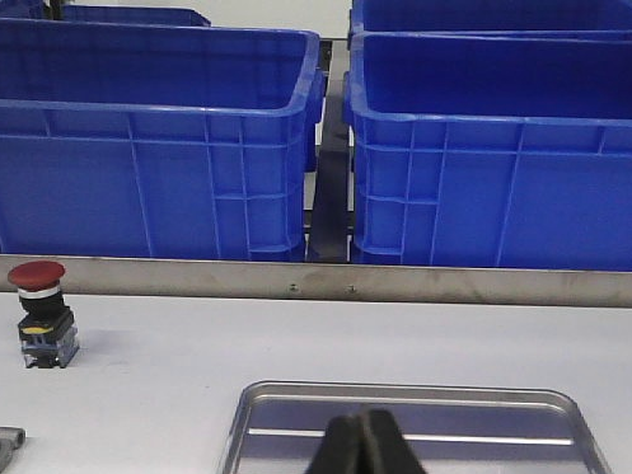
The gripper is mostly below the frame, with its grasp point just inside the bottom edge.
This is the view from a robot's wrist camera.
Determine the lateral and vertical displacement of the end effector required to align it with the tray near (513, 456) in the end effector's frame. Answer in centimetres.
10.0 centimeters right / 17.0 centimeters down
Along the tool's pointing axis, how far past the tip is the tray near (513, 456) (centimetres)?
~24.2 centimeters
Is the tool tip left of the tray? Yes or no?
Yes
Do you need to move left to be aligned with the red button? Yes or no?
Yes
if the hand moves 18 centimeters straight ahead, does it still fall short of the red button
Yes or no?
Yes
